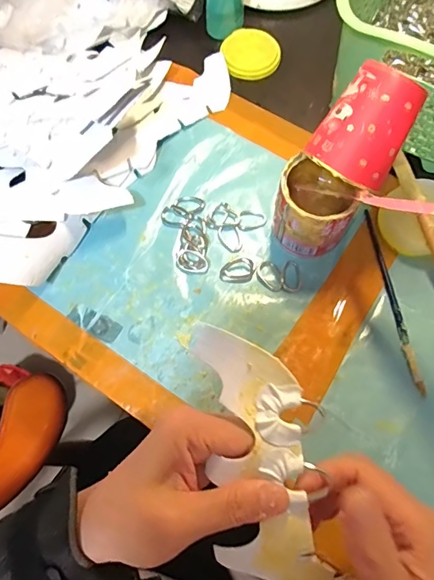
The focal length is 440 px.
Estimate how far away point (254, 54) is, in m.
0.470
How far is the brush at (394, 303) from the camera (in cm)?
37.9
